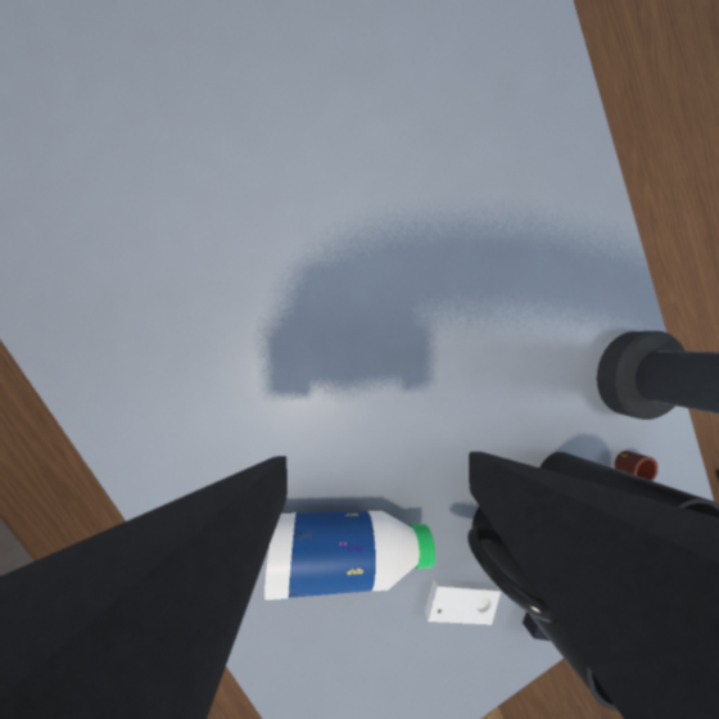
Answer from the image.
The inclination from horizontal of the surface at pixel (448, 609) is 1 deg.
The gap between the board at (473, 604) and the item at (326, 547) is 5.2 centimeters.
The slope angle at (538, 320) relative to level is 0 deg.
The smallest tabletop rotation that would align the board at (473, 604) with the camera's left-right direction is 14 deg.
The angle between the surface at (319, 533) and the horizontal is 65 deg.
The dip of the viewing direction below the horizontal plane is 79 deg.
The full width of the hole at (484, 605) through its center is 1.6 centimeters.
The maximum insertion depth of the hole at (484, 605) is 0.4 centimeters.
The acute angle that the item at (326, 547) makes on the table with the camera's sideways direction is 5 deg.
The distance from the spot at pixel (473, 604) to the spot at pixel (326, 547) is 18.3 centimeters.
